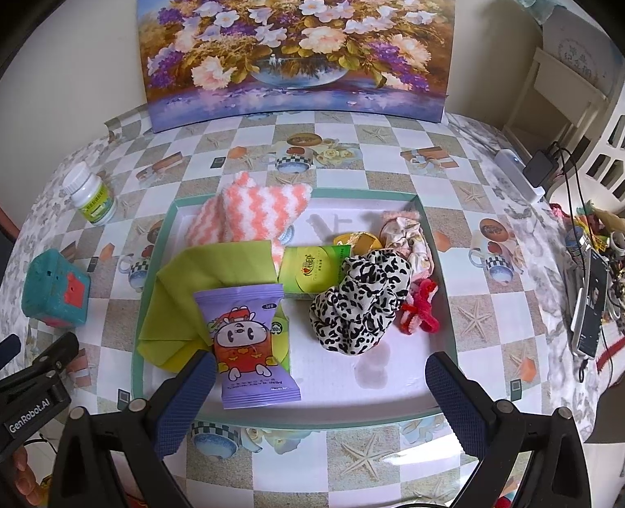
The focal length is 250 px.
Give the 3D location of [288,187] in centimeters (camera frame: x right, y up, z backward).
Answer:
(-2.0, 5.4, -19.9)

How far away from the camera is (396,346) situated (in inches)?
8.24

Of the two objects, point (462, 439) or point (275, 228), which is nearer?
point (462, 439)

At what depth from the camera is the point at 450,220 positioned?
28.7 centimetres

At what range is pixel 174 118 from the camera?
39.5 cm

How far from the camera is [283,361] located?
0.18 meters

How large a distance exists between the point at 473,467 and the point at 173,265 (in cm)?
34.1

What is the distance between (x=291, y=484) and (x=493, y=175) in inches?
20.29

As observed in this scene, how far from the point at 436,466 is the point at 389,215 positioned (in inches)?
10.12

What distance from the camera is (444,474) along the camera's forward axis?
0.463 feet

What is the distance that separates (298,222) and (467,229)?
21.5 centimetres

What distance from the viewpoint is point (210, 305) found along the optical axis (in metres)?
0.16

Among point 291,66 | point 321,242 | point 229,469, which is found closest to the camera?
point 229,469

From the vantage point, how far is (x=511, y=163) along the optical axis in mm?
329

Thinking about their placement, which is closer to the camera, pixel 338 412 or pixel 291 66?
pixel 338 412

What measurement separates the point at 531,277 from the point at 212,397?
409 mm

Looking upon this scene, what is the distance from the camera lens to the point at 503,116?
43.9 cm

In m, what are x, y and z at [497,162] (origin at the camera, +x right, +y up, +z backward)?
(0.346, 0.184, -0.359)

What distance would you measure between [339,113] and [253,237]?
0.34 meters

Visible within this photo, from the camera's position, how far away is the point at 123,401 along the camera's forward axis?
17.5 cm

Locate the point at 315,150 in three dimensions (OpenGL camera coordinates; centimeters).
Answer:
(0.4, 15.2, -34.7)

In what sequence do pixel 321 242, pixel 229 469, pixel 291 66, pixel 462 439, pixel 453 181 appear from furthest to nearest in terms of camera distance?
pixel 291 66 > pixel 453 181 > pixel 321 242 > pixel 229 469 > pixel 462 439

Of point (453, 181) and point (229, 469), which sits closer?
point (229, 469)
